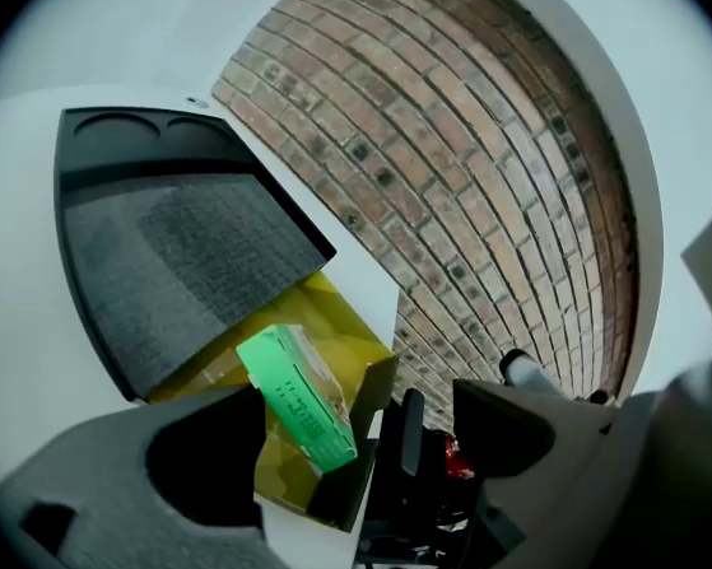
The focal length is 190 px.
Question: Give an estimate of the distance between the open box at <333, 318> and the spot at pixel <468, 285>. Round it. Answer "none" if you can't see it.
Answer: 39cm

